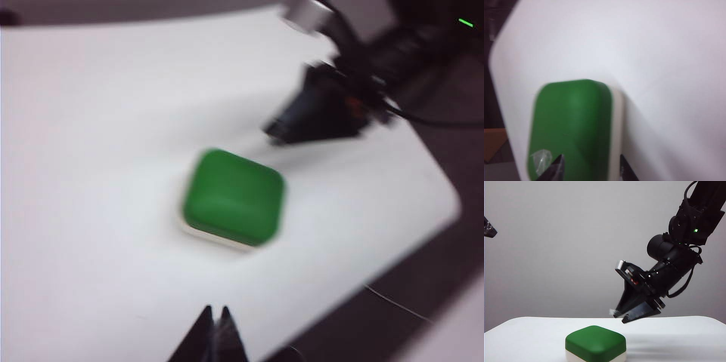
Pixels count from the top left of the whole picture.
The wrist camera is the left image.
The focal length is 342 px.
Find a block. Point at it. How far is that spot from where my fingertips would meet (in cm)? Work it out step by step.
Where the fingertips would meet: at (215, 319), depth ≈ 9.5 cm
Block: at (235, 192), depth ≈ 33.5 cm
Ahead = object depth - fingertip depth = 33.5 - 9.5 = 24.0 cm
Right of the fingertips ≈ -0.4 cm
Down from the fingertips ≈ -2.8 cm
Distance = sqrt(ahead^2 + right^2 + down^2) = sqrt(24.0^2 + (-0.4)^2 + (-2.8)^2) = 24.2 cm
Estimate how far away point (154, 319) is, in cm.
31.0
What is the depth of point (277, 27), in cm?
57.6
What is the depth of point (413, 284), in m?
1.259
